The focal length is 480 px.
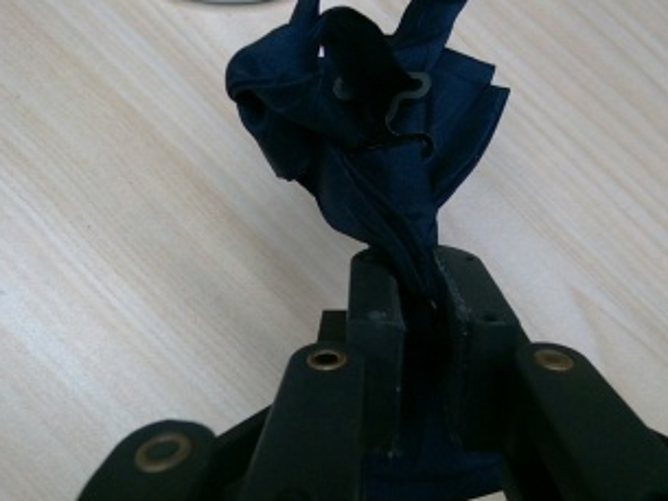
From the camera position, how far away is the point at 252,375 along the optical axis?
0.17 meters

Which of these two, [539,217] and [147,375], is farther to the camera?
[539,217]

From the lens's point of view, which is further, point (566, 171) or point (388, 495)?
point (566, 171)

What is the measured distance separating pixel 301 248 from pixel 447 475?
0.10 metres

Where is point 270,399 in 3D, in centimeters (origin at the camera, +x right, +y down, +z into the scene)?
(-2.1, 5.1, 16.5)

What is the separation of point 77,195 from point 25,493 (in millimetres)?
97

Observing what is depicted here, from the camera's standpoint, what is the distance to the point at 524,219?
0.18 metres

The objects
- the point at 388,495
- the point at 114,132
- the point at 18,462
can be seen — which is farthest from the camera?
the point at 114,132

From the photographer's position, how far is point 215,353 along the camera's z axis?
0.17 m

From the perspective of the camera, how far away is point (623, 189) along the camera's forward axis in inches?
7.54

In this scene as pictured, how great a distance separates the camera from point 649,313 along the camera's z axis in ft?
0.60

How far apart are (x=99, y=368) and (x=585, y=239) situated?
0.19 meters

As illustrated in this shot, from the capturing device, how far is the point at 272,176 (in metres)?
0.18

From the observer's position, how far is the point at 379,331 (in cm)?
7.6

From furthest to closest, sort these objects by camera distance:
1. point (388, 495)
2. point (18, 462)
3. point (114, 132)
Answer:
1. point (114, 132)
2. point (18, 462)
3. point (388, 495)

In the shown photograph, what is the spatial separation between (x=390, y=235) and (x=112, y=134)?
12.9 centimetres

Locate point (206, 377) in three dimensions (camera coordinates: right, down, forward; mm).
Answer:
(-43, 43, 164)

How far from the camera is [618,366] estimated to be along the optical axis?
0.18 meters

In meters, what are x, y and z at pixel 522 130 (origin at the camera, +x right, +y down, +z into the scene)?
(0.078, -0.050, 0.193)

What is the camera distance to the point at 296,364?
71mm

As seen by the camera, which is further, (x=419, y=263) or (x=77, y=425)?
(x=77, y=425)

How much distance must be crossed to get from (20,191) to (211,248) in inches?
2.64

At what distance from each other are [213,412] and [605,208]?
171 millimetres
